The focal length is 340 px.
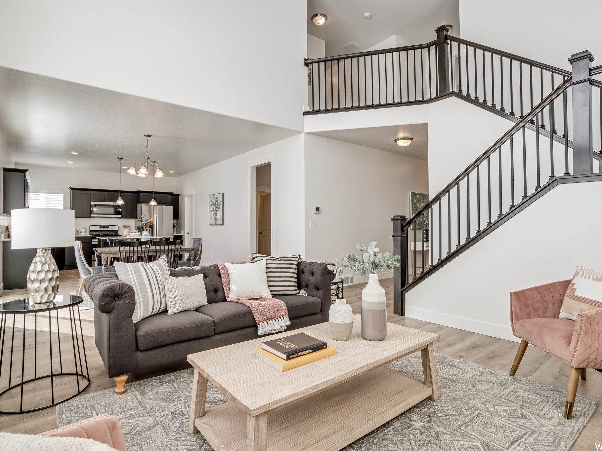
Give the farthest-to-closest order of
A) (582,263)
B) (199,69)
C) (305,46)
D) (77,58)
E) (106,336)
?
(305,46)
(199,69)
(77,58)
(582,263)
(106,336)

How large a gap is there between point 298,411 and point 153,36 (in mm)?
4310

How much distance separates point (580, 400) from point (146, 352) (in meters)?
2.87

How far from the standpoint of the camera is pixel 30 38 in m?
3.29

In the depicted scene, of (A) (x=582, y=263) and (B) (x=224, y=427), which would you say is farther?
(A) (x=582, y=263)

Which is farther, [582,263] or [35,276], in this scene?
[582,263]

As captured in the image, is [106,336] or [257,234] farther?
[257,234]

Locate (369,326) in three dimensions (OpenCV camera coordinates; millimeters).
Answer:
(416, 614, 2053)

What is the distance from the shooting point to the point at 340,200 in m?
6.17

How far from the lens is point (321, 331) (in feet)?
7.46

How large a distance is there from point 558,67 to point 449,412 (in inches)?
181

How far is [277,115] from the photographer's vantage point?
17.1ft

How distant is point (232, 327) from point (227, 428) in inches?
42.0

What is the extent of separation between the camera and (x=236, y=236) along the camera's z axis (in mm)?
7192

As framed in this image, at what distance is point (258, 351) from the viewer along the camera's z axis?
1841 millimetres

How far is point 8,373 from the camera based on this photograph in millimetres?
2581

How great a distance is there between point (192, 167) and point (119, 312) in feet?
23.2

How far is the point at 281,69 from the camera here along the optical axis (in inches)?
208

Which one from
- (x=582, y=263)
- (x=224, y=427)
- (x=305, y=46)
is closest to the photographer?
(x=224, y=427)

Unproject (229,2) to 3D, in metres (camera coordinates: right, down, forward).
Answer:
(-0.99, -3.08, 4.64)

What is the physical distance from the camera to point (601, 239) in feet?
9.37

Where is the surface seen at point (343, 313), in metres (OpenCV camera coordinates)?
(0.25, 0.53, 2.03)

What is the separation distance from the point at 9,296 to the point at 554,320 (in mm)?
6974
